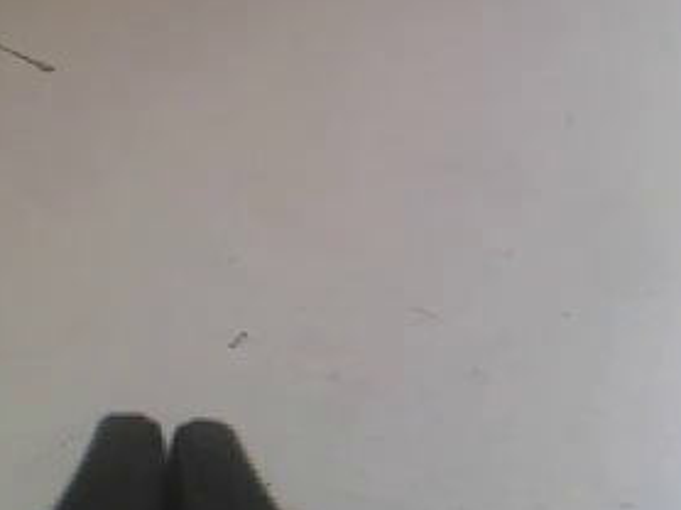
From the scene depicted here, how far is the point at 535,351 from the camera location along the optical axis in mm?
378

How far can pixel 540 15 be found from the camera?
1.785ft

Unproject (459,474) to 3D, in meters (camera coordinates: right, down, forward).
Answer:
(0.031, 0.059, 0.339)

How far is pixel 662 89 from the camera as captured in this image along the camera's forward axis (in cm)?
49.8

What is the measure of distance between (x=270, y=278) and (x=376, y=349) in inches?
1.78

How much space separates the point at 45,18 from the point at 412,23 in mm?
165

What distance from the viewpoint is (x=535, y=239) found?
42.1cm

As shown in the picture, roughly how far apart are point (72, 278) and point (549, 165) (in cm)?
17.9

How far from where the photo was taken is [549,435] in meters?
0.353

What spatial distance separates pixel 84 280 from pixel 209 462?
0.291 meters

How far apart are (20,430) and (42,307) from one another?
0.053 meters

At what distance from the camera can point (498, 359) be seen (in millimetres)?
375

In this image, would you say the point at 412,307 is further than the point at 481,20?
No

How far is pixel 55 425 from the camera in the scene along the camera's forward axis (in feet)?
1.128

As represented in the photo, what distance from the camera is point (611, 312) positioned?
15.49 inches

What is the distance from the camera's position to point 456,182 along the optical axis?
0.444m

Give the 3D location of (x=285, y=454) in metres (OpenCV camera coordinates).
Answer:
(-0.016, 0.055, 0.340)

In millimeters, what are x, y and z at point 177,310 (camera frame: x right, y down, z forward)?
(-52, 18, 384)

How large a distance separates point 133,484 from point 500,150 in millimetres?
373
